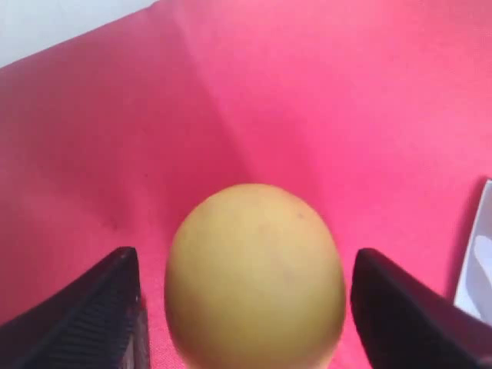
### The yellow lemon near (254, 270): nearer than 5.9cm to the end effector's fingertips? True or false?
True.

